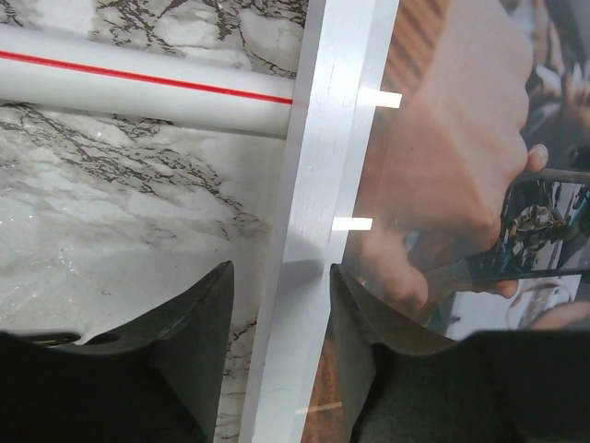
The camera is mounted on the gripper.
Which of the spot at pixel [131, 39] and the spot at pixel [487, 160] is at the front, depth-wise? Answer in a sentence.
In the depth comparison of the spot at pixel [131, 39] and the spot at pixel [487, 160], the closer one is the spot at pixel [131, 39].
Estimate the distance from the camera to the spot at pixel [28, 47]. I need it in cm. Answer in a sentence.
The range from the camera to the spot at pixel [28, 47] is 12.1 centimeters.
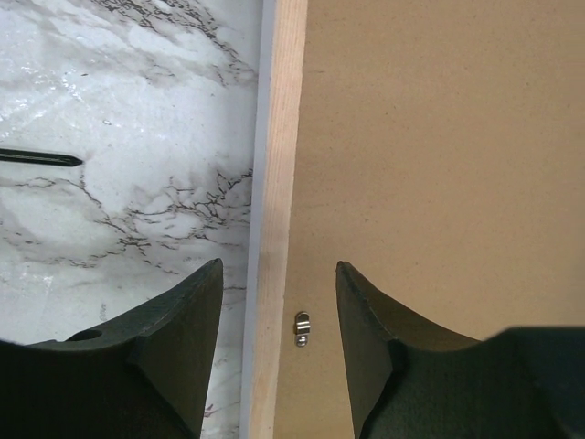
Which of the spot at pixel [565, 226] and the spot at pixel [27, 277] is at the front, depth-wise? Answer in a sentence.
In the depth comparison of the spot at pixel [565, 226] and the spot at pixel [27, 277], the closer one is the spot at pixel [27, 277].
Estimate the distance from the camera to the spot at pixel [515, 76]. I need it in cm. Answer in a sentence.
The range from the camera to the spot at pixel [515, 76] is 21.0 centimeters.
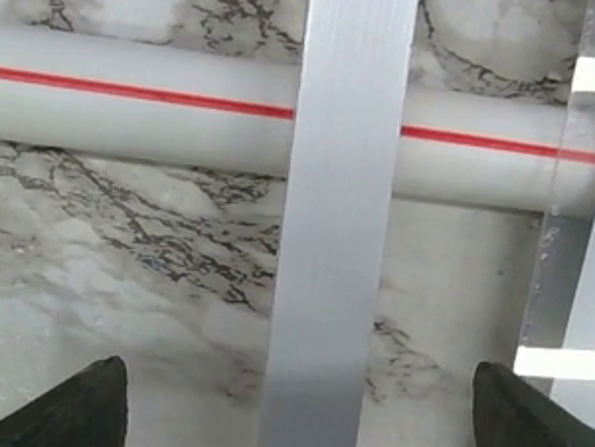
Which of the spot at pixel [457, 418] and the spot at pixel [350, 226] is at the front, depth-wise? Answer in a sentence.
In the depth comparison of the spot at pixel [457, 418] and the spot at pixel [350, 226], the closer one is the spot at pixel [350, 226].
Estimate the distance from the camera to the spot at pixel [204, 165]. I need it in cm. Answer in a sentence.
The range from the camera to the spot at pixel [204, 165] is 18.0 centimeters.
